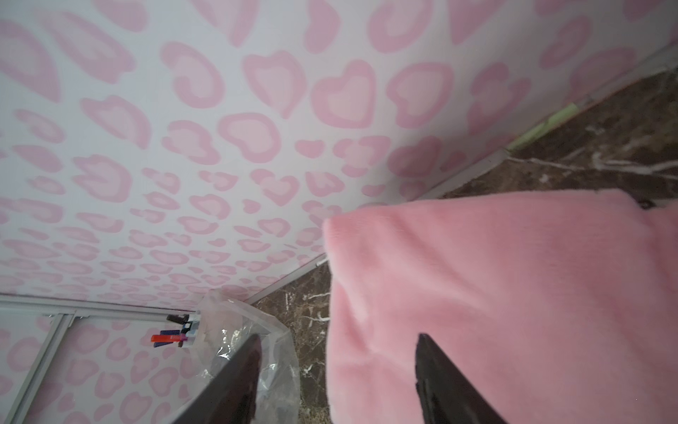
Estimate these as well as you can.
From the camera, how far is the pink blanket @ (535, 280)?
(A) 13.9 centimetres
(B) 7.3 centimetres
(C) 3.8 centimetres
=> A
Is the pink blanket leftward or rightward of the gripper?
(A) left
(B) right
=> B
